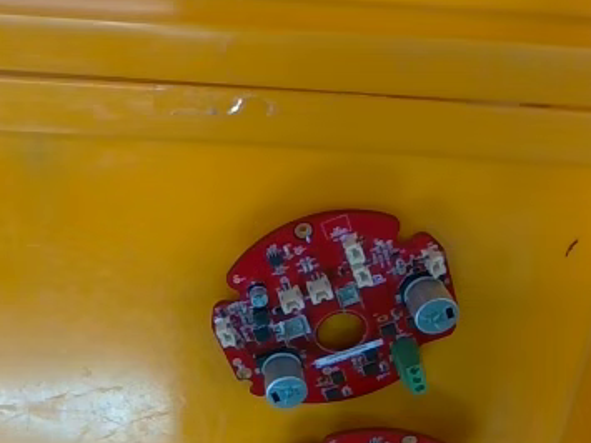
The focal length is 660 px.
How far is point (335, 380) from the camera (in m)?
0.263
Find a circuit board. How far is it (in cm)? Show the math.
Location: (302, 275)
Edges: (215, 332), (449, 280)
Size in pixels = √((449 - 215)² + (332 - 280)²) = 240 px
Actual size ≈ 9.0 cm
Depth = focal length × actual size / size in pixels = 660 × 9.0 / 240 = 24.8 cm
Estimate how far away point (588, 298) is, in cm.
25.8
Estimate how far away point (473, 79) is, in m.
0.166
